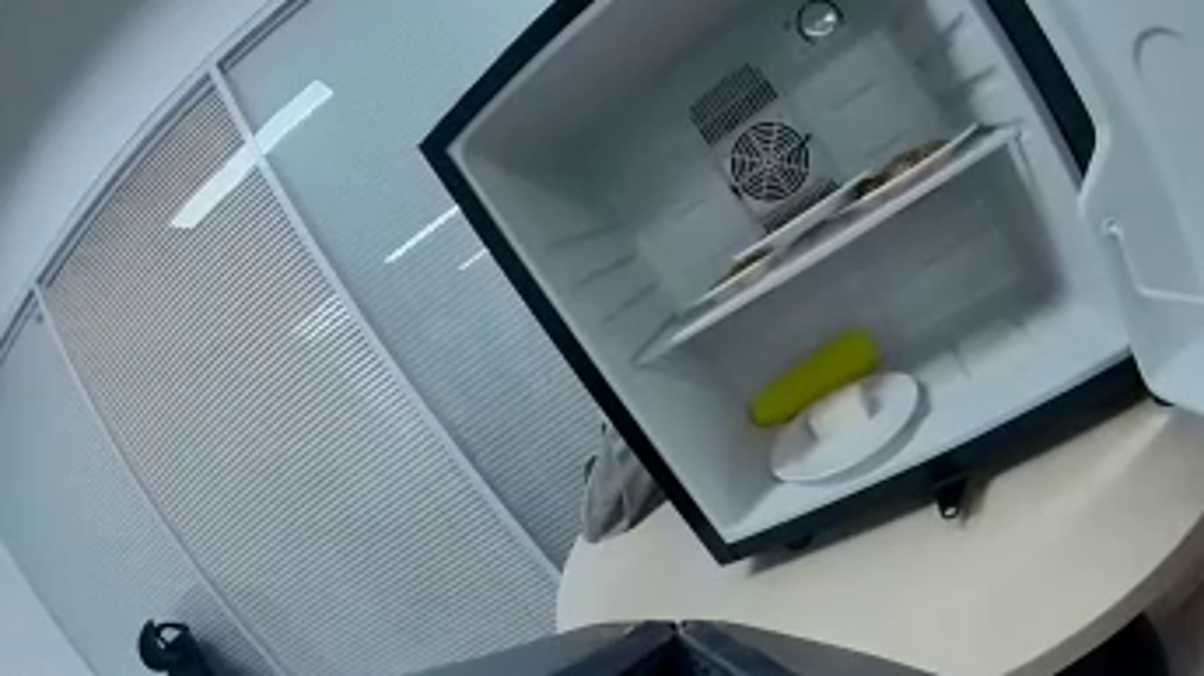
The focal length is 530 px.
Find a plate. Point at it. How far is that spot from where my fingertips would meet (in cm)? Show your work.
Where the fingertips would meet: at (644, 622), depth ≈ 10.7 cm
Plate: at (855, 422), depth ≈ 46.7 cm
Ahead = object depth − fingertip depth = 46.7 − 10.7 = 36.0 cm
Right of the fingertips ≈ 17.0 cm
Down from the fingertips ≈ -0.9 cm
Distance = √(ahead² + right² + down²) = √(36.0² + 17.0² + (-0.9)²) = 39.8 cm
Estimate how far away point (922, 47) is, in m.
0.39
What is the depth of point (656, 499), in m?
0.76
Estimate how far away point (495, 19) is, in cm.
132.5
